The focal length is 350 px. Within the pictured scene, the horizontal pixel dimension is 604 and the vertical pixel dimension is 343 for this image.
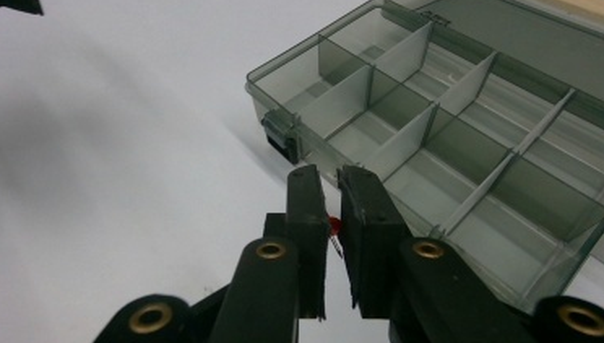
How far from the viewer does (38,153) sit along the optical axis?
250mm

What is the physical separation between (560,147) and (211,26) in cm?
29.3

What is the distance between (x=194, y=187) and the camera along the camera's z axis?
226 millimetres

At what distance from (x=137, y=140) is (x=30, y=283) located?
10.8cm

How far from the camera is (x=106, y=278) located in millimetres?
195

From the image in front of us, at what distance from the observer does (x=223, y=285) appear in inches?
7.47

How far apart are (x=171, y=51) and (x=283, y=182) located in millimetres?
173

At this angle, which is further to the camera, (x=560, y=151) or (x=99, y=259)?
(x=560, y=151)

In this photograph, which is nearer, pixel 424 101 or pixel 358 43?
pixel 424 101

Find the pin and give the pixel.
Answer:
[332, 225]

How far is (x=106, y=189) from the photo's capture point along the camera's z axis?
0.751ft

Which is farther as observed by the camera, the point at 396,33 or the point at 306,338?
the point at 396,33

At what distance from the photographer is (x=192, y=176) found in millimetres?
231

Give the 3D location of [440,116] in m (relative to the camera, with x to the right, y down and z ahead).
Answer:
(0.079, -0.031, 0.201)

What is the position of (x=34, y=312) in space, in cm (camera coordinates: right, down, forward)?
(-14.4, 7.6, 18.7)

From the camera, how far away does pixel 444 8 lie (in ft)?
1.021

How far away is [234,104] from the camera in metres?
0.266
